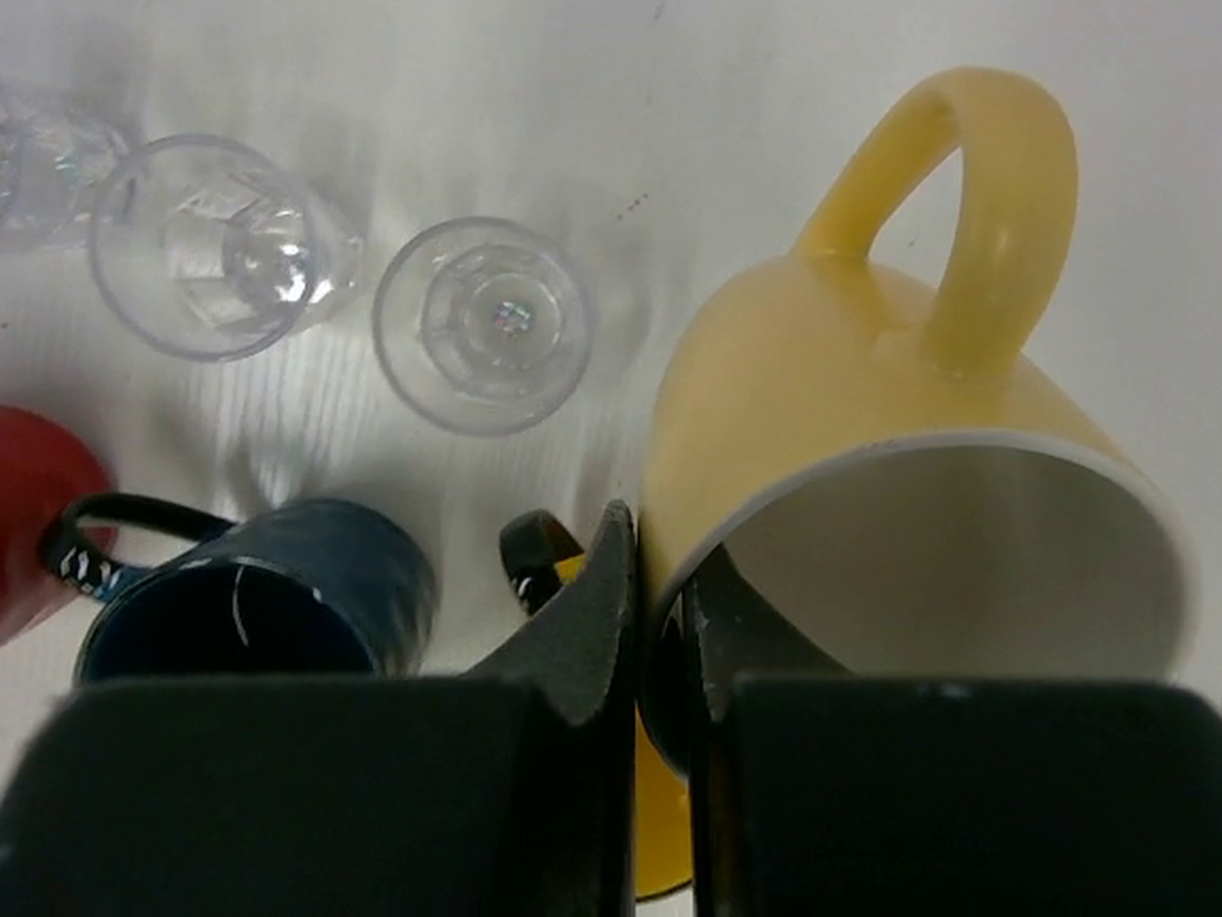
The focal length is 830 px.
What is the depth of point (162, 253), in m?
0.259
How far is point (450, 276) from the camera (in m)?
0.306
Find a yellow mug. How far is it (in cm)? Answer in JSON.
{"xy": [858, 430], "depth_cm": 9.9}
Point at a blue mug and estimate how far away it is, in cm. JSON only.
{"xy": [312, 587], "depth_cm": 23.5}
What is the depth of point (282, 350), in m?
0.307
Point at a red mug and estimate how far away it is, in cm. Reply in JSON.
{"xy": [49, 471], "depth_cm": 28.2}
